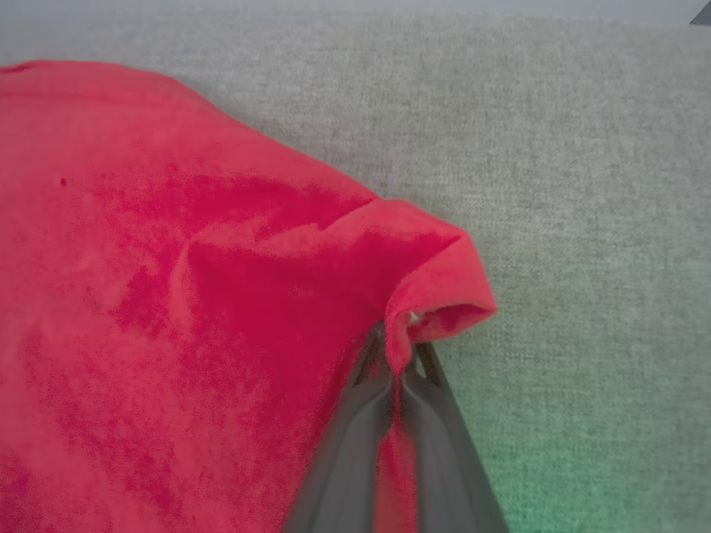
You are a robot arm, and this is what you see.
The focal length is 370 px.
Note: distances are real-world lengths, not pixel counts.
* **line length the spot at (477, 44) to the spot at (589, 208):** 70mm.
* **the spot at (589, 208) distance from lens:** 105mm.
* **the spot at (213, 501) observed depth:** 96mm.
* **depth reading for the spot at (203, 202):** 113mm.
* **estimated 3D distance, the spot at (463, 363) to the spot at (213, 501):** 74mm.
